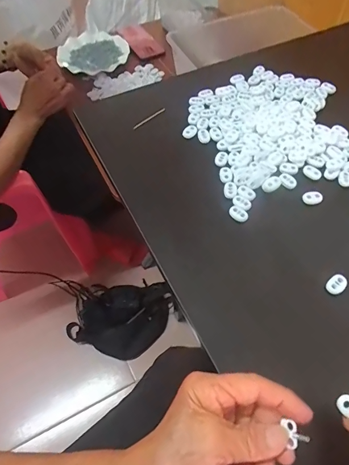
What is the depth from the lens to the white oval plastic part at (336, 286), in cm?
34.7
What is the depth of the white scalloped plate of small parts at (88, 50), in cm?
91.4
